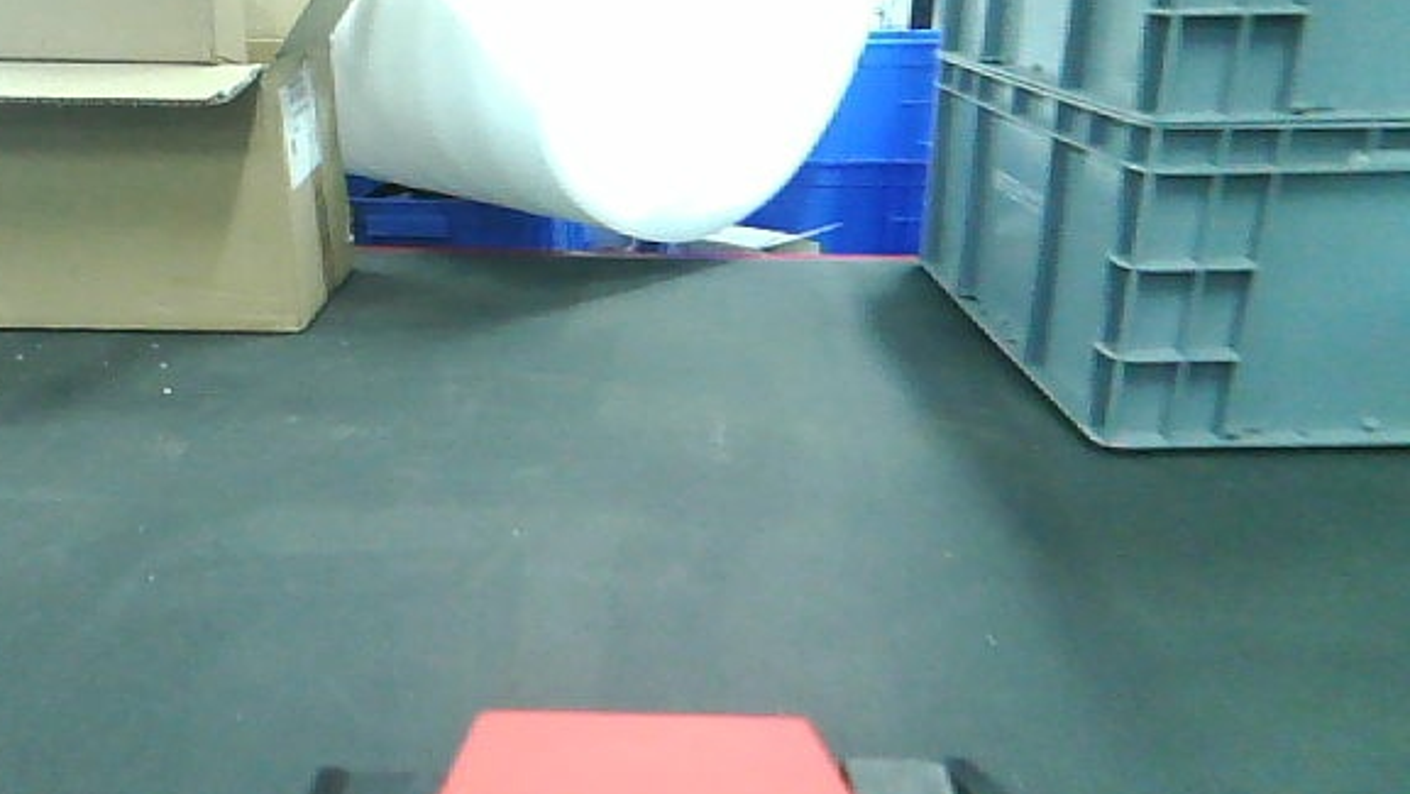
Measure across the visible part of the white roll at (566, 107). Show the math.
True size: about 56.2 cm
Opposite edges: (336, 107), (836, 107)
Size in the image = 836 - 336 = 500 px
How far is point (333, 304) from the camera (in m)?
1.255
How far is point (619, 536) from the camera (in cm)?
76.8
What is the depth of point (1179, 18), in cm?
75.5
